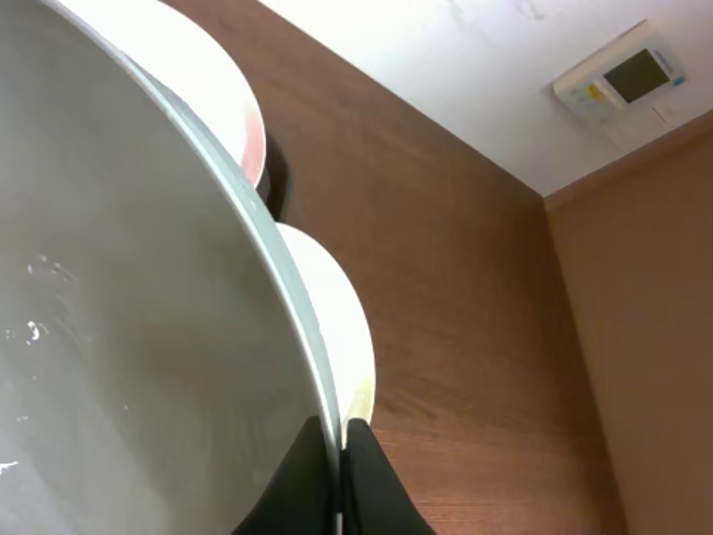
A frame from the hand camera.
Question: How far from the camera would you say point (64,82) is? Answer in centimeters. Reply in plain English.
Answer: Point (64,82) appears at a camera distance of 9.9 centimeters.

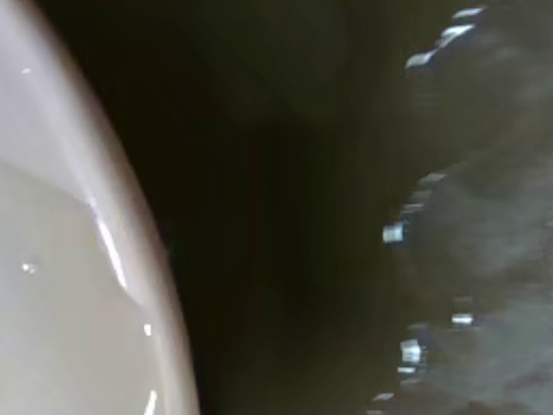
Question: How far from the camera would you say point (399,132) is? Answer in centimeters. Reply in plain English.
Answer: Point (399,132) appears at a camera distance of 7.9 centimeters.

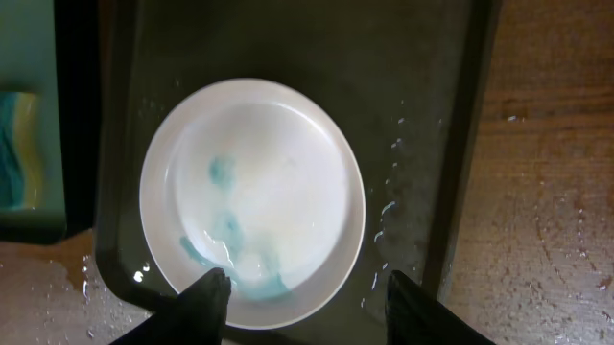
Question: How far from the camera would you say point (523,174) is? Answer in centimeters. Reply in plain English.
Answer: Point (523,174) appears at a camera distance of 19.6 centimeters.

